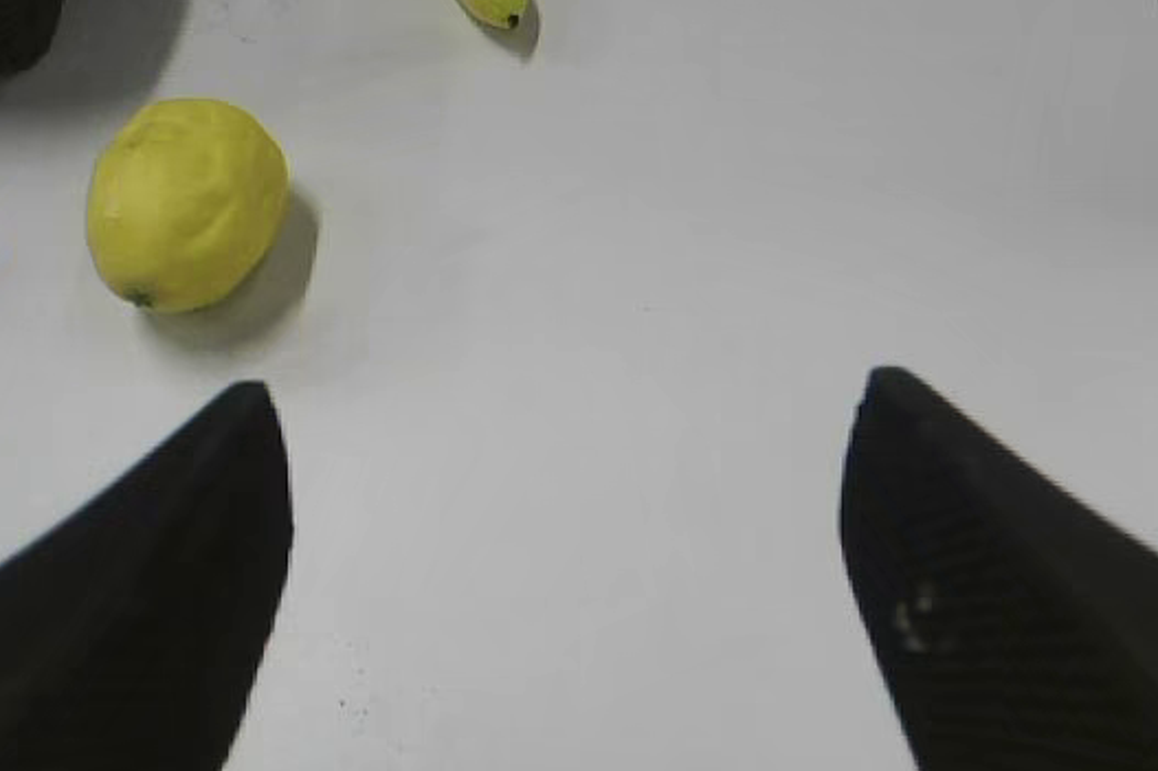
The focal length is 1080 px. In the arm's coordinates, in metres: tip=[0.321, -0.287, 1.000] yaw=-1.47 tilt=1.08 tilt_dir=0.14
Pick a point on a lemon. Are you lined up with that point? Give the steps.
Lemon: pixel (185, 198)
Where the gripper would land if lowered vertically: below the image
Offset right in the image: about -0.137 m
Offset up in the image: about 0.183 m
Image right, in the arm's axes = (cos(yaw), sin(yaw)) = (cos(-1.47), sin(-1.47)) = (0.101, -0.995)
Image up, in the arm's axes = (-sin(yaw), cos(yaw)) = (0.995, 0.101)
Move = offset right * image right + offset up * image up = -0.137 * (0.101, -0.995) + 0.183 * (0.995, 0.101) = (0.168, 0.155) m
Target = tip + move = (0.321, -0.287) + (0.168, 0.155) = (0.489, -0.132) m
Length of the move = sqrt(0.168^2 + 0.155^2) = 0.229 m
Lined up (within 0.02 m)? 0.229 >= 0.02, so no
